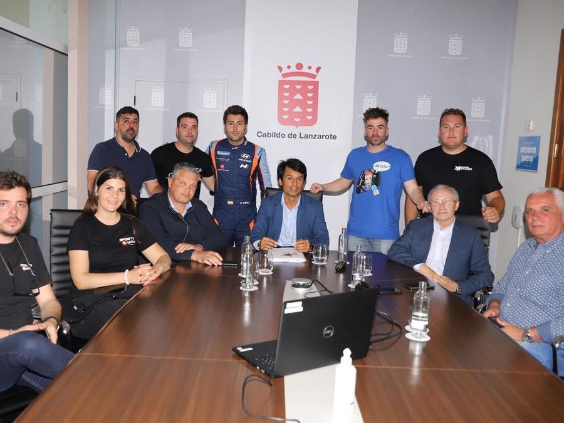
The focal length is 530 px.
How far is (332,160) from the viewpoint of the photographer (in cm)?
583

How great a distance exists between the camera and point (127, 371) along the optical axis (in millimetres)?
1651

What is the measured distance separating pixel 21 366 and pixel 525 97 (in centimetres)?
510

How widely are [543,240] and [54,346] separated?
2.49m

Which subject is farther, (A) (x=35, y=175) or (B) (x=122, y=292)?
(A) (x=35, y=175)

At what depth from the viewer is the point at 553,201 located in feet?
9.38

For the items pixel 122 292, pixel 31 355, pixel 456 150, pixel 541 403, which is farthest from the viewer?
pixel 456 150

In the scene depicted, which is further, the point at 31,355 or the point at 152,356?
the point at 31,355

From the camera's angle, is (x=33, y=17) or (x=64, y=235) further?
(x=33, y=17)

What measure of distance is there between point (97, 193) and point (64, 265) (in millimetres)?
580

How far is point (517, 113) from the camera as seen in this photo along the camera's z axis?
18.2ft

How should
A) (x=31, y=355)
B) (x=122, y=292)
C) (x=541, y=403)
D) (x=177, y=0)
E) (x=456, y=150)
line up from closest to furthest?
(x=541, y=403) < (x=31, y=355) < (x=122, y=292) < (x=456, y=150) < (x=177, y=0)

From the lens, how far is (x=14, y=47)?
4.31 m

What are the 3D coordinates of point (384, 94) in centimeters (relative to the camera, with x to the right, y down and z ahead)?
(109, -125, 577)

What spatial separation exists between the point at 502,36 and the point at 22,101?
4835 millimetres

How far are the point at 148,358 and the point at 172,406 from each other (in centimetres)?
34

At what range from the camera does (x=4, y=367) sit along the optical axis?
6.97 ft

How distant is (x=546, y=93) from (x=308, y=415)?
453cm

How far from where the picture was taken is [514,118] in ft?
18.4

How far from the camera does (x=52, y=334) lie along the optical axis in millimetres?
2408

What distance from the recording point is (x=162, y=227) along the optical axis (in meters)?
3.64

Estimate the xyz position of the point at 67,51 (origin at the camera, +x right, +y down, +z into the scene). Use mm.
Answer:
(-2242, -1677, 5394)

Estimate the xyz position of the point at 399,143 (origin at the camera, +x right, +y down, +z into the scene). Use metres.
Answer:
(1.27, -0.74, 5.84)
